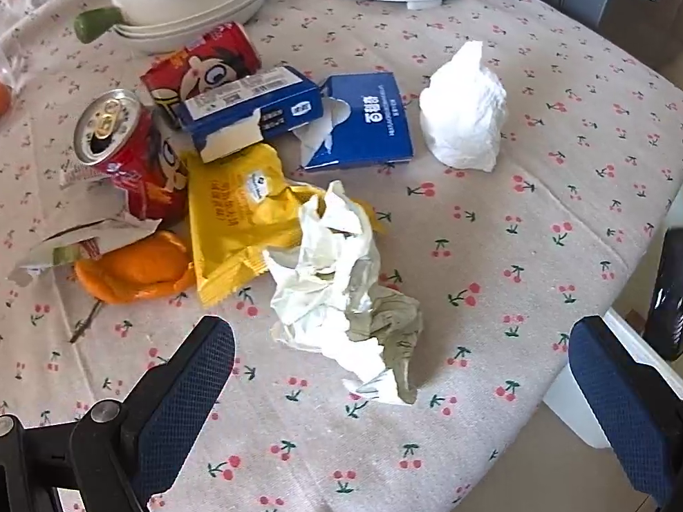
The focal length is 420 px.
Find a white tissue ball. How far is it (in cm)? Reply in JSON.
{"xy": [462, 112], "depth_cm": 25.1}
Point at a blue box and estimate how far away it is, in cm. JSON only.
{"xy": [361, 133], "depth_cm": 25.9}
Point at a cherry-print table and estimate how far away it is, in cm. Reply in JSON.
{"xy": [486, 233], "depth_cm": 24.5}
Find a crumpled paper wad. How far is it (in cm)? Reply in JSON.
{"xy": [348, 295], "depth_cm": 16.6}
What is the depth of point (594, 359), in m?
0.091
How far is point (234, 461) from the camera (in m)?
0.164
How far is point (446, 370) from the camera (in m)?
0.196
